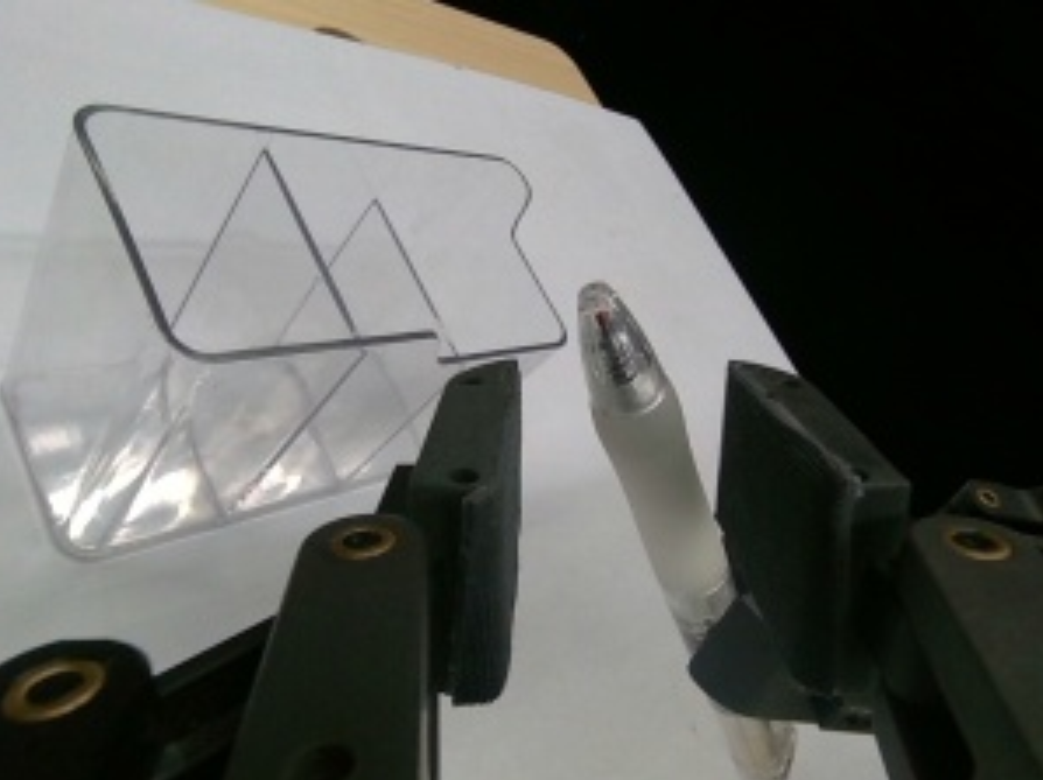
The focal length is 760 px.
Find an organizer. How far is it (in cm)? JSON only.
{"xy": [285, 271], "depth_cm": 22.9}
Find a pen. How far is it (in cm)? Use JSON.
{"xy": [635, 396], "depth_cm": 9.3}
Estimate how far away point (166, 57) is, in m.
0.310
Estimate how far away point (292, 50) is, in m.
0.363
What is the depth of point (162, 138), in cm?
16.4
